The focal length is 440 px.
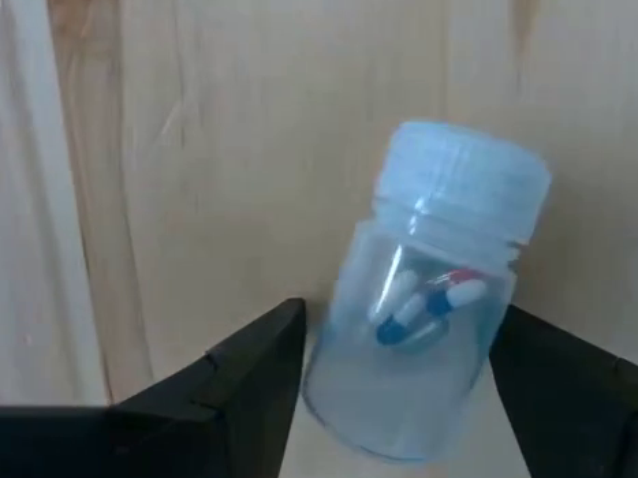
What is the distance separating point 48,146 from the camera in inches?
4.12

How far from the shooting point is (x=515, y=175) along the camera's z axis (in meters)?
0.081

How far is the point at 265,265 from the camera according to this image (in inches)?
4.16

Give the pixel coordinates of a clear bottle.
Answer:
(422, 288)

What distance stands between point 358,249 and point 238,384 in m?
0.039

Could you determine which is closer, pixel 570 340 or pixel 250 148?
pixel 570 340

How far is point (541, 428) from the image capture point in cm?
7.8

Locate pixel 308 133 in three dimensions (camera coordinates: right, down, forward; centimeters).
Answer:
(-0.2, -2.4, 10.0)

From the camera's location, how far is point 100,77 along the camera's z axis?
102mm

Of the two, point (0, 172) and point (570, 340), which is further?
point (0, 172)

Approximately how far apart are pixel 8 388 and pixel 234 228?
0.069 m

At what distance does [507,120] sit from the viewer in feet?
0.317

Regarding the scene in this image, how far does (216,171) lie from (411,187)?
4.5cm

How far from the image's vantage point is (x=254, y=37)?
0.098 m

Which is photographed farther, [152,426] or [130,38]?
[130,38]

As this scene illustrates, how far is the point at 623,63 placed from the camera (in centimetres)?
9.3

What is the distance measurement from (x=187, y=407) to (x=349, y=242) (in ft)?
0.179

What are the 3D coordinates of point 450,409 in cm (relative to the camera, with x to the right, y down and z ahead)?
(2.7, 3.5, 8.8)
